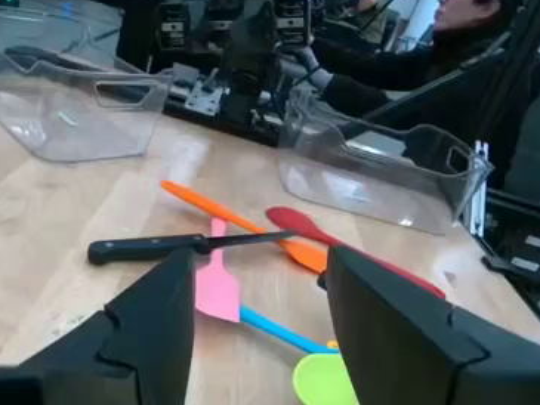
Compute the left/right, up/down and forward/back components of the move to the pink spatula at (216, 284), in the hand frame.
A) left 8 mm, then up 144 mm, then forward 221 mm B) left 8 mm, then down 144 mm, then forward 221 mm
B)
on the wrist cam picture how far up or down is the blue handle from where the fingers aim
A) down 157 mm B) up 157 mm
A)
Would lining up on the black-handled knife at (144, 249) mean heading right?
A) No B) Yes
A)
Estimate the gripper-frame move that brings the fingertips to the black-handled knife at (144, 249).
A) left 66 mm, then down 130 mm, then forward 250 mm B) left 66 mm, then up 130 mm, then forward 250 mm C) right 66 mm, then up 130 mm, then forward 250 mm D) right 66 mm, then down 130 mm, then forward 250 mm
A)
